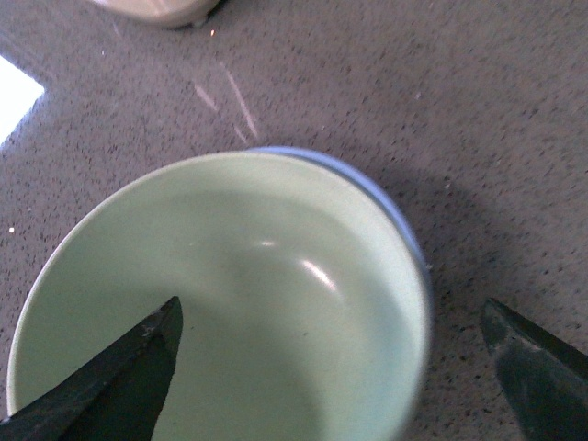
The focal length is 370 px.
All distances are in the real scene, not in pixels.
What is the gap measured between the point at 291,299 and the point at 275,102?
0.415 feet

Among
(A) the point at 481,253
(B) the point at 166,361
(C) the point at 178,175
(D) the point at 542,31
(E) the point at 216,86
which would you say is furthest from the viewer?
(E) the point at 216,86

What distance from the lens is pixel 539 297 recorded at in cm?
16.6

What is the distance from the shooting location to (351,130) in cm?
21.6

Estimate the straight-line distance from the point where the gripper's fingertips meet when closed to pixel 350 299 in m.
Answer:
0.074

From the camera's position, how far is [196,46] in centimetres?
27.0

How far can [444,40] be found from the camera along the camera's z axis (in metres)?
0.219

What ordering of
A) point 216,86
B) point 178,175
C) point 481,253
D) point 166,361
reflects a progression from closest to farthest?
point 166,361, point 178,175, point 481,253, point 216,86

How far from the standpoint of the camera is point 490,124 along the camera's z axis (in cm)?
19.6

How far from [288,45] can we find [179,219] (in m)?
0.156

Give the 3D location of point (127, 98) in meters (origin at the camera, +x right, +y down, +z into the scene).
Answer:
(-0.124, -0.094, 0.270)

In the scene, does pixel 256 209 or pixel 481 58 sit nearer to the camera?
pixel 256 209

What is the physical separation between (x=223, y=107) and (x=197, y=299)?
0.135 meters

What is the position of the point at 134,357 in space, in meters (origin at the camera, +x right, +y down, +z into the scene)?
(-0.033, 0.028, 0.076)

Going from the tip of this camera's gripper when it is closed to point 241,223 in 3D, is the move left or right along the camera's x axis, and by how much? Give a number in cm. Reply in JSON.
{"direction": "left", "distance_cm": 3.3}

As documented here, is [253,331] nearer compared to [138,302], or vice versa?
[138,302]

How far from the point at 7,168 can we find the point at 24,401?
233 millimetres

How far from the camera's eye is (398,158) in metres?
0.203

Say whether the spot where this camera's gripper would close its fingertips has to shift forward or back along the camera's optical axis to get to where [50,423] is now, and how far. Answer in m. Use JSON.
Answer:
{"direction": "back", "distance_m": 0.041}

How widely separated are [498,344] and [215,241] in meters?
0.122

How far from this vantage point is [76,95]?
28.6 cm

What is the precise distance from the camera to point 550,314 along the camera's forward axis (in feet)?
0.534

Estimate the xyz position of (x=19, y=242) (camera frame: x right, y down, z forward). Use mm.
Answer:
(-191, 12, 252)

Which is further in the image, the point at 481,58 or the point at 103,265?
the point at 481,58

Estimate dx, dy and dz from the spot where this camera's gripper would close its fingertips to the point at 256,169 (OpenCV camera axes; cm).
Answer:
(-2.3, -4.5, 5.0)

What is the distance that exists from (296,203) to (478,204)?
9.8cm

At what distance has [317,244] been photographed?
17.0cm
